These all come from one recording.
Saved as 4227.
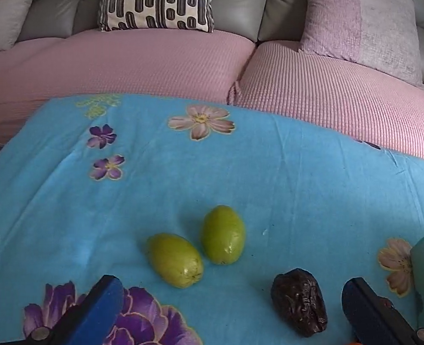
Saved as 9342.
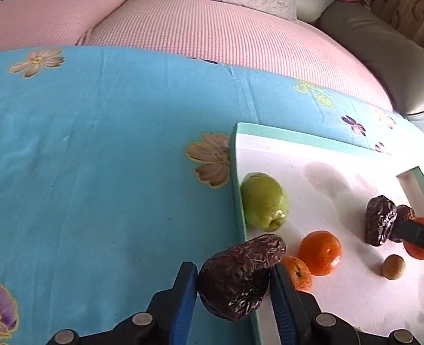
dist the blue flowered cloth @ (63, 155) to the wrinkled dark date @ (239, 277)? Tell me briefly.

Around 19.2 centimetres.

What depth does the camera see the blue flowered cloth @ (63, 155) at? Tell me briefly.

21.4 centimetres or so.

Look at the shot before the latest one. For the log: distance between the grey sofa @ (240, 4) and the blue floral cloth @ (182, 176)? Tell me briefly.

Straight line: 77.4 centimetres.

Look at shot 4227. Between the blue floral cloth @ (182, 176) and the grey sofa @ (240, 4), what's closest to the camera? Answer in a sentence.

The blue floral cloth is closer.

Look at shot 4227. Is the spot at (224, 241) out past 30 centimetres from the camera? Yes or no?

No

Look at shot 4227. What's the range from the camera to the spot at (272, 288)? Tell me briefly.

Estimated at 18.0 centimetres.

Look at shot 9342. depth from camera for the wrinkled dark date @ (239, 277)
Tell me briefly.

Estimated at 11.0 centimetres.

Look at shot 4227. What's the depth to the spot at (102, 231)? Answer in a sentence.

I'd estimate 22.7 centimetres.

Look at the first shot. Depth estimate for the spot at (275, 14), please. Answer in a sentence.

It's 77.6 centimetres away.

